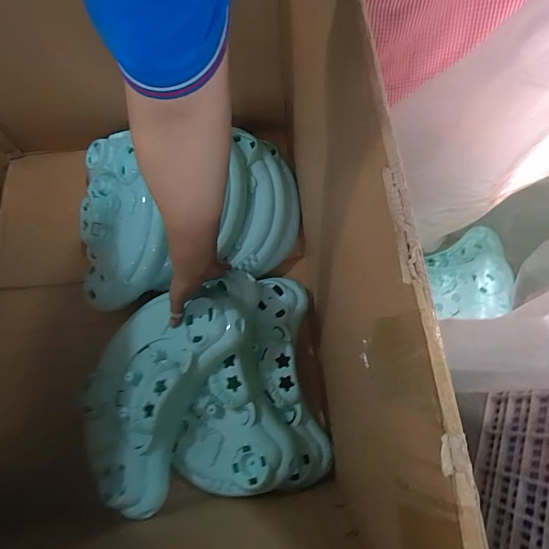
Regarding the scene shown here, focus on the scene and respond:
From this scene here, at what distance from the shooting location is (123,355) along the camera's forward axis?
595 mm

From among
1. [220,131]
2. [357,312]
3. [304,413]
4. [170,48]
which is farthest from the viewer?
[304,413]

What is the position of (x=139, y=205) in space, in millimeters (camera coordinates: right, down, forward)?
(-215, -110, 604)

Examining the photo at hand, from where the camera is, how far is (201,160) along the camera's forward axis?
1.125 ft

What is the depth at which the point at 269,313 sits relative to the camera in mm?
634

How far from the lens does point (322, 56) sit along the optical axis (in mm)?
508

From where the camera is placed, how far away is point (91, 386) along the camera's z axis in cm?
59.3

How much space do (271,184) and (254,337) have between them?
269 mm

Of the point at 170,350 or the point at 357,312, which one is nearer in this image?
the point at 357,312

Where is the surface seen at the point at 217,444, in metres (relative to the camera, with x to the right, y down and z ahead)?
(-0.082, 0.242, 0.544)

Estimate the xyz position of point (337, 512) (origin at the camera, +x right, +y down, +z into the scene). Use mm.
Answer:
(78, 294, 471)

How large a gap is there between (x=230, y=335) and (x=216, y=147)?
0.918 ft

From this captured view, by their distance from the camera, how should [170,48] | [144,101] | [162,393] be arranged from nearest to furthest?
[170,48], [144,101], [162,393]

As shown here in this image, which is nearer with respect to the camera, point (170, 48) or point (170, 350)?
point (170, 48)

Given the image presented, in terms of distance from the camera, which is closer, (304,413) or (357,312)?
(357,312)

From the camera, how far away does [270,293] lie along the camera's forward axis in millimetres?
646

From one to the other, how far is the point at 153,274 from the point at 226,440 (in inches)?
11.10

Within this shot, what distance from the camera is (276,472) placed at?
1.698 feet

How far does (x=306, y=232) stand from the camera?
695 mm

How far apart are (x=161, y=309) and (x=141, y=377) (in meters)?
0.109

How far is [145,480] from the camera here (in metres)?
0.511

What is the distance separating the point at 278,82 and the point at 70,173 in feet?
1.742

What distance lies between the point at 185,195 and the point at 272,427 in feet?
1.161
